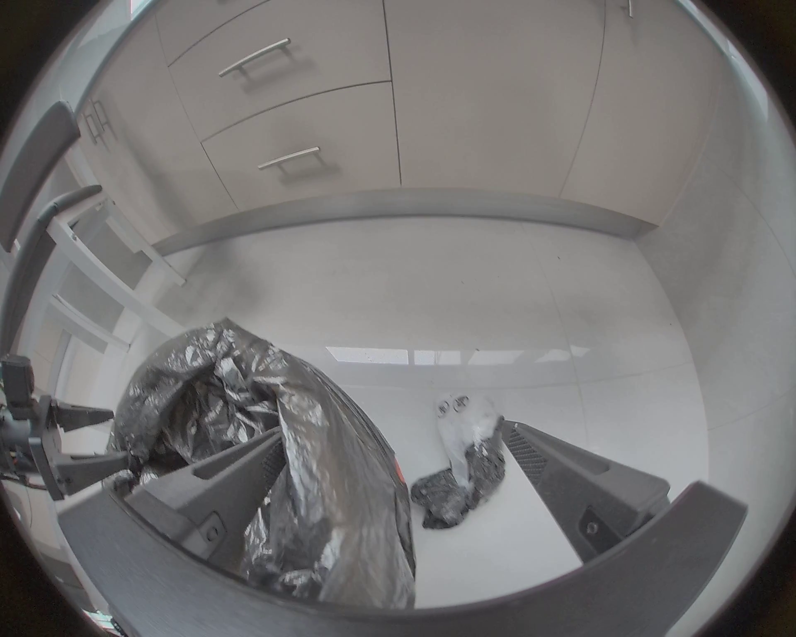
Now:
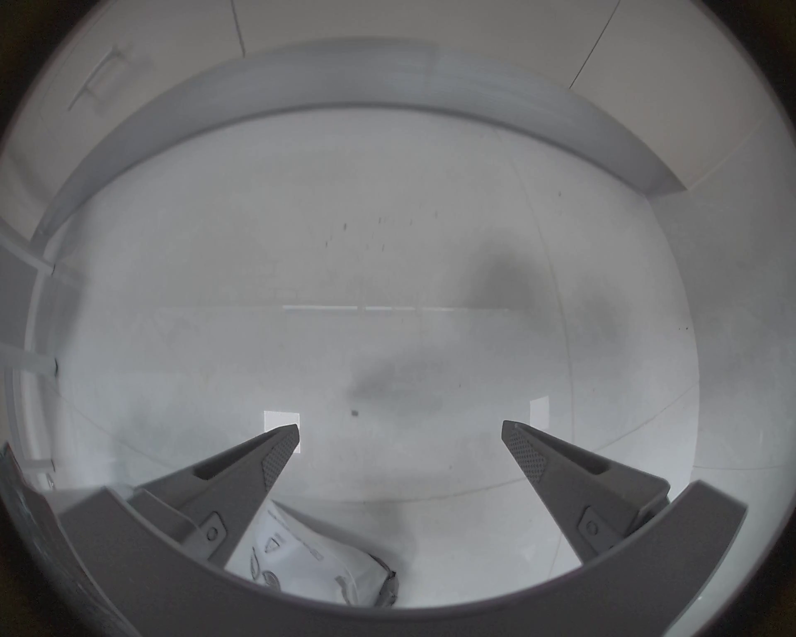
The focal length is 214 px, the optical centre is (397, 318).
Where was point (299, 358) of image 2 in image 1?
[452, 331]
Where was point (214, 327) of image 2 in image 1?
[409, 320]
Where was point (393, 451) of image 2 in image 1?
[493, 366]
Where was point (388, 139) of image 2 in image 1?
[469, 240]
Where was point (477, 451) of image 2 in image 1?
[527, 369]
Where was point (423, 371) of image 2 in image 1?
[500, 336]
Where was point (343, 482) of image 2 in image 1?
[474, 379]
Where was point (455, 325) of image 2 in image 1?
[510, 320]
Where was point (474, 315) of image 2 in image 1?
[518, 316]
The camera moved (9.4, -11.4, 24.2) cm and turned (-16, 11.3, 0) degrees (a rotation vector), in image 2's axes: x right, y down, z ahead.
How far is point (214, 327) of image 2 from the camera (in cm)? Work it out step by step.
Same point in image 1: (409, 320)
Lens distortion: too large to triangulate
Estimated depth ≈ 14.2 cm
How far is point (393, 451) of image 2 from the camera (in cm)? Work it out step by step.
Same point in image 1: (493, 366)
Lens distortion: too large to triangulate
Estimated depth ≈ 13.6 cm
